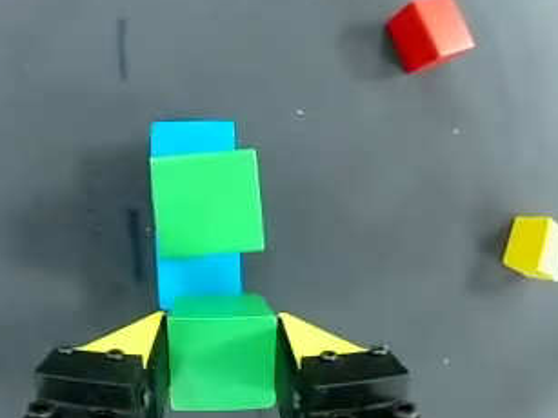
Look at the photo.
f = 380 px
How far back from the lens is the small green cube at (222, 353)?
Maybe 0.102 m.

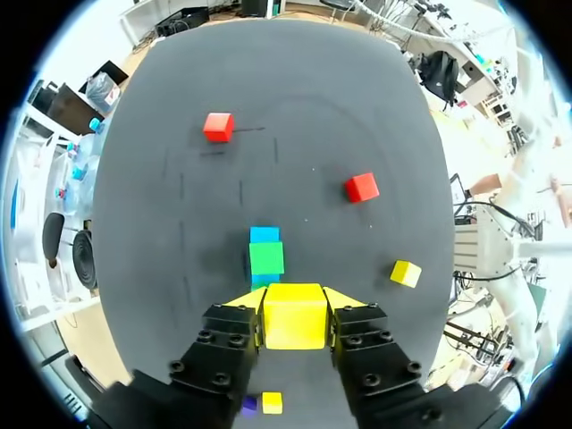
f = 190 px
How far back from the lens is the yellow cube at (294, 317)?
Maybe 0.083 m.

